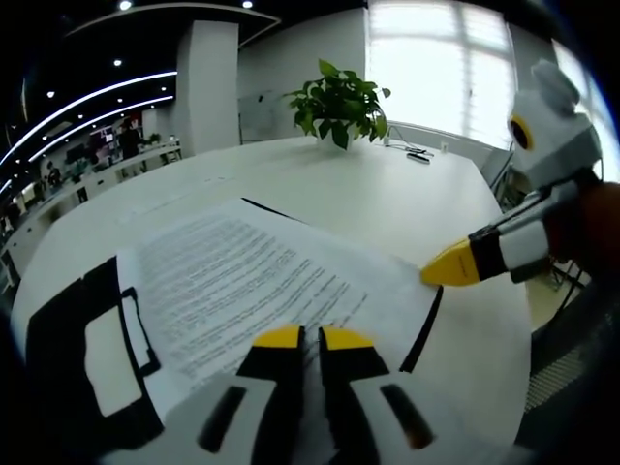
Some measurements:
**Question:** Which would the camera see as farther away: pixel (159, 150) or the top page near (241, 281)?
**Answer:** Pixel (159, 150)

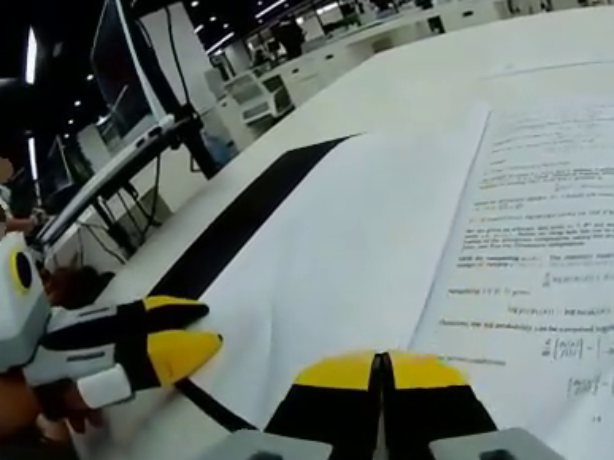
**Question:** Which would the camera see as farther away: pixel (357, 262) or pixel (232, 113)?
**Answer:** Pixel (232, 113)

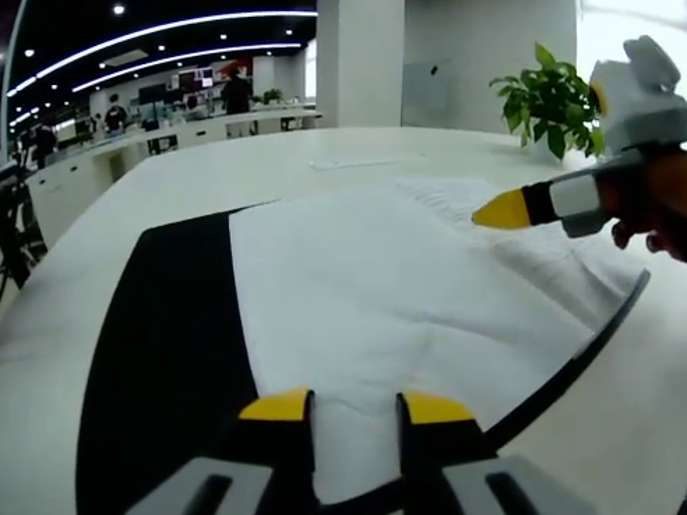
**Question:** Which would the camera see as farther away: pixel (447, 394) or the potted plant near (549, 106)?
**Answer:** The potted plant near (549, 106)

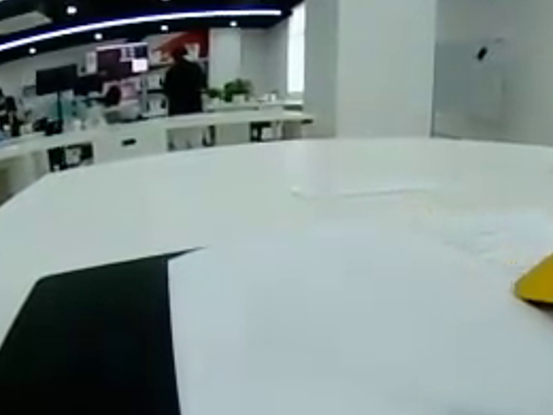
**Question:** Which would the camera see as farther away: pixel (507, 47) or the blank page near (364, 382)?
**Answer:** Pixel (507, 47)

